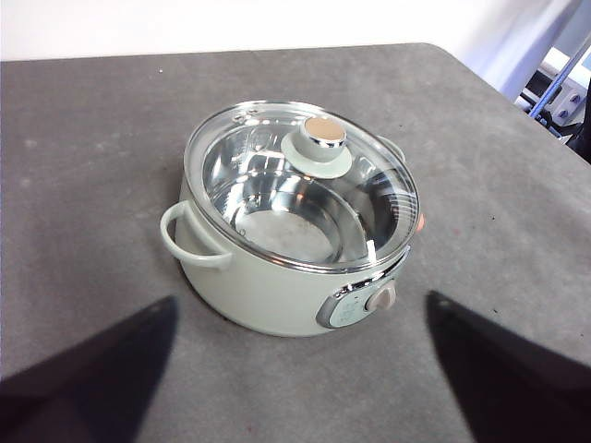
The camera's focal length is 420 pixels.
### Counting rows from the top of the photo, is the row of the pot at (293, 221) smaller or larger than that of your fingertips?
smaller

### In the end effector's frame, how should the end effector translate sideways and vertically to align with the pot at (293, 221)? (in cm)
1.2 centimeters left; 11.6 centimeters down

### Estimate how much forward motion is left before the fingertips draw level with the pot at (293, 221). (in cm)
38.9 centimeters

